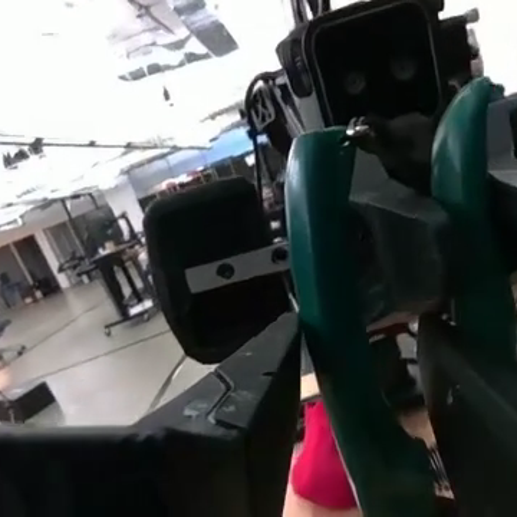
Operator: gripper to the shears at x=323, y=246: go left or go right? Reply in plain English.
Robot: I'm going with left.
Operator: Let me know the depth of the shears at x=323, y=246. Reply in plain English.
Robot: Depth: 96 millimeters.
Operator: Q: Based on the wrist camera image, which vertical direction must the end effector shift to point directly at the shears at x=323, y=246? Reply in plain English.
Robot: Shift up.
